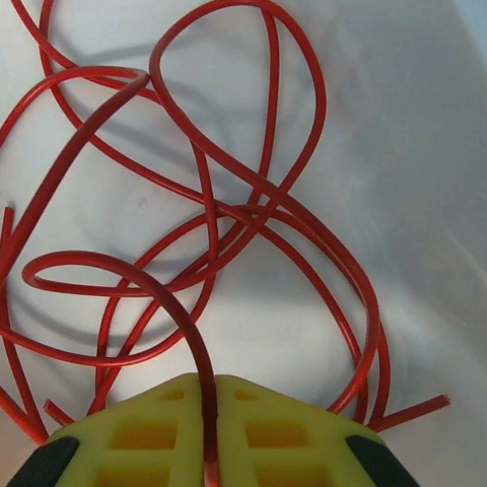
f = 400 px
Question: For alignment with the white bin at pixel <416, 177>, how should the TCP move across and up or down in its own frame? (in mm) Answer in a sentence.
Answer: The alignment correction needed for the white bin at pixel <416, 177> in the gripper frame is 62 mm to the right and 39 mm up.

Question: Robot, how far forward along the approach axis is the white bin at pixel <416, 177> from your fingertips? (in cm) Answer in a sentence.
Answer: Ignoring sideways offset, the white bin at pixel <416, 177> is ahead of the fingertips along the tool axis by 4.8 cm.

